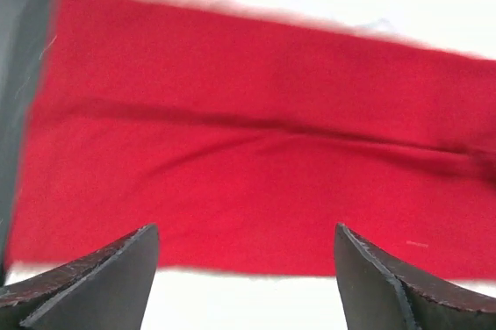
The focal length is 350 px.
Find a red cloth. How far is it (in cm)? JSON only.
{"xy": [248, 135], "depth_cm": 31.4}
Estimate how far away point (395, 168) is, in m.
0.33
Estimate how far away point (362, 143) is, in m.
0.33
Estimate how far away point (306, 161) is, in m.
0.32
